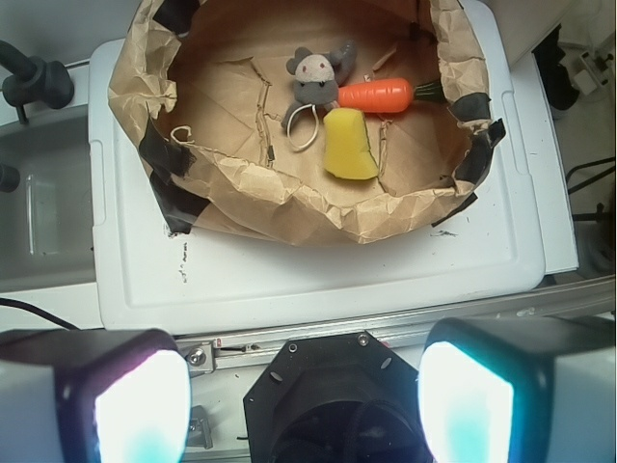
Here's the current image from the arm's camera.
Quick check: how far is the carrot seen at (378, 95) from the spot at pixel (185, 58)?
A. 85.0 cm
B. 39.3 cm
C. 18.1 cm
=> C
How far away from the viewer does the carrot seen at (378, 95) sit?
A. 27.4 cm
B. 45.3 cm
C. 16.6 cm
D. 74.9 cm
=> A
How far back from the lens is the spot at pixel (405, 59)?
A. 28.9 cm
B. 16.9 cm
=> A
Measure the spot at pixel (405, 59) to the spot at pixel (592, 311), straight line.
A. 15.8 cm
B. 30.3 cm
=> B
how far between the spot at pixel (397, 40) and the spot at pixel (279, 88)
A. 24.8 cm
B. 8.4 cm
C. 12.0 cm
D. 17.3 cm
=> C
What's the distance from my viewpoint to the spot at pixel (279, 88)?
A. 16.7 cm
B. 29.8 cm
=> B
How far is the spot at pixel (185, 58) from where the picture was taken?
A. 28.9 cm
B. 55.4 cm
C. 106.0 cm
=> A
